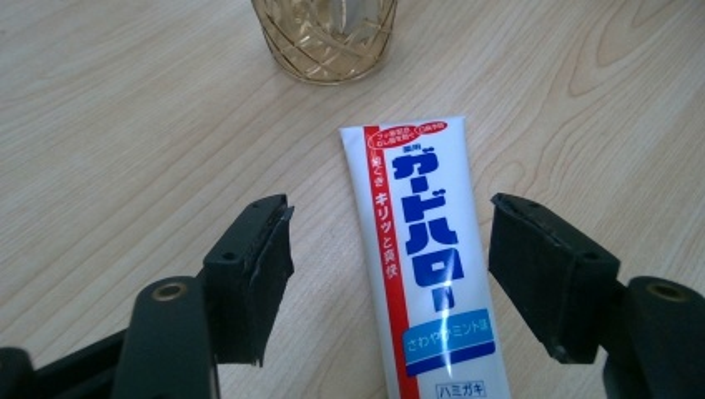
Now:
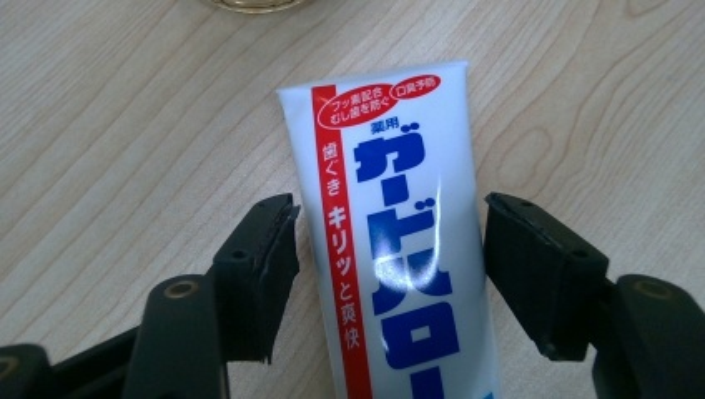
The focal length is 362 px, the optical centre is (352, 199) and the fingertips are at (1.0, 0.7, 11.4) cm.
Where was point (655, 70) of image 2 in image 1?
[592, 128]
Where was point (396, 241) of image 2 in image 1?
[420, 213]
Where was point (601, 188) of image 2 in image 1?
[562, 202]
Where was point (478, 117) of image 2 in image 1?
[472, 153]
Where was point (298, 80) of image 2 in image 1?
[352, 125]
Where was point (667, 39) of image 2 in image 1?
[598, 109]
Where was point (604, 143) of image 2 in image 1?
[561, 173]
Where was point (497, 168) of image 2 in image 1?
[488, 186]
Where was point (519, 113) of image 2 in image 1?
[501, 152]
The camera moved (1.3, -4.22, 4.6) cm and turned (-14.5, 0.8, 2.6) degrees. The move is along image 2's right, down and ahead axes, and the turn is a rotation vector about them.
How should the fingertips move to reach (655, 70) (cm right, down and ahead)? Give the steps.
Same point in image 1: (592, 128)
Lens distortion: small
Without the rotation = (592, 128) rotated by (14.5, -0.8, -2.6) degrees = (600, 15)
Shift in x = 600 - 655 = -55 px
Pixels from centre = 600 - 352 = 248 px
Depth = (focal length × move right - pixels from centre × move ahead) / shift = (362 × 1.3 - 248 × 4.6) / (-55) = (470.6 - 1140.8) / (-55) = -670.2 / (-55) = 12.2 cm
Right of the camera = (x - centre x) × depth / focal length = (655 - 352) × 12.2 / 362 = 10.2 cm
Down from the camera = (y - centre y) × depth / focal length = (70 - 199) × 12.2 / 362 = -4.3 cm
From the fingertips = (right, down, depth) - fingertips = (10.2, -4.3, 12.2) - (1.0, 0.7, 11.4) = (9.2, -5.0, 0.8) cm
Between the fingers? no
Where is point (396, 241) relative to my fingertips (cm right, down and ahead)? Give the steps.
Same point in image 1: (420, 213)
Lens distortion: small
Without the rotation = (420, 213) rotated by (14.5, -0.8, -2.6) degrees = (415, 117)
Shift in y = 117 - 241 = -124 px
Pixels from centre = 117 - 199 = -82 px
Depth = (focal length × move down - pixels from centre × move ahead) / shift = (362 × (-4.22) - (-82) × 4.6) / (-124) = (-1527.64 - (-377.2)) / (-124) = -1150.44 / (-124) = 9.3 cm
Right of the camera = (x - centre x) × depth / focal length = (396 - 352) × 9.3 / 362 = 1.1 cm
Down from the camera = (y - centre y) × depth / focal length = (241 - 199) × 9.3 / 362 = 1.1 cm
From the fingertips = (right, down, depth) - fingertips = (1.1, 1.1, 9.3) - (1.0, 0.7, 11.4) = (0.1, 0.4, -2.1) cm
Between the fingers? yes
